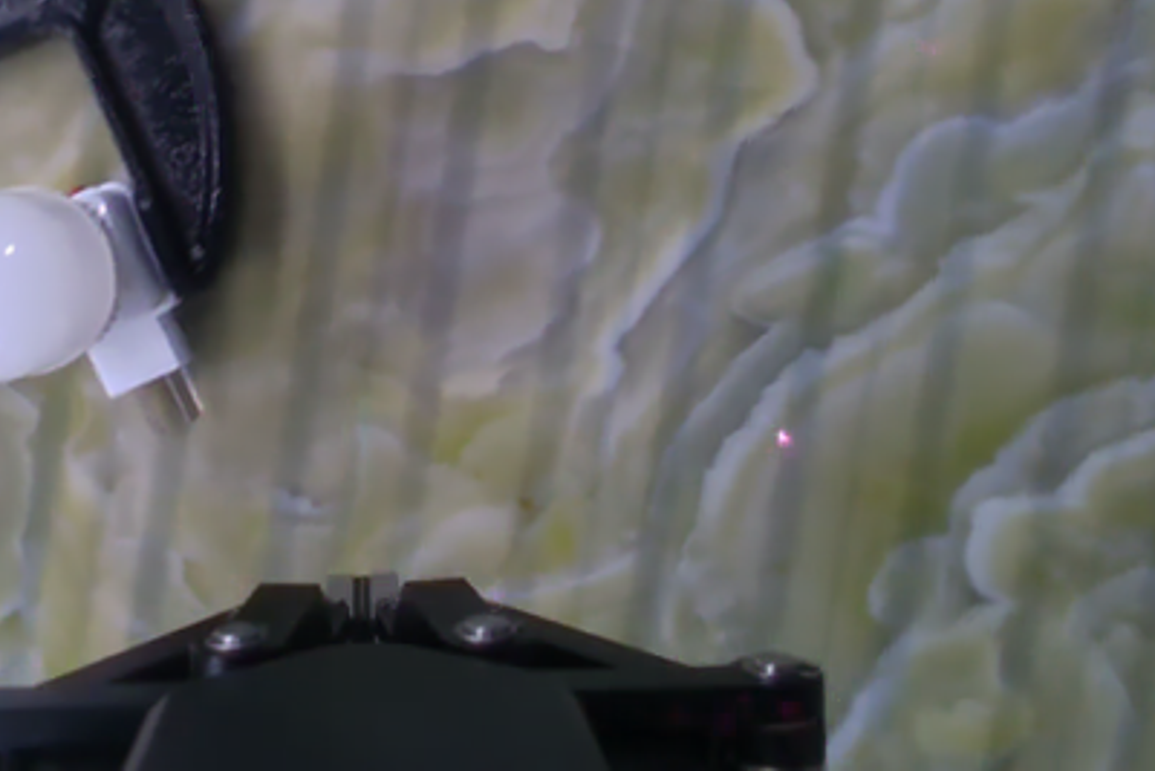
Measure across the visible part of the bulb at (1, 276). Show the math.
Actual size ~ 4.8 cm
Edge pixels: (1, 192), (1, 382)
Size in pixels = 382 - 192 = 190 px
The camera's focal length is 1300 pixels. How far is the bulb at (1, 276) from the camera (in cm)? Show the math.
Distance = focal length * actual size / size in pixels = 1300 * 4.8 / 190 = 32.8 cm
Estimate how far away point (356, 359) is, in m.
0.424
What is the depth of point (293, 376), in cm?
42.6
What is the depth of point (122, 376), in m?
0.410
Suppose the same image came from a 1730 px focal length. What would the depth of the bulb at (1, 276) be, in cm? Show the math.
Distance = focal length * actual size / size in pixels = 1730 * 4.8 / 190 = 43.7 cm
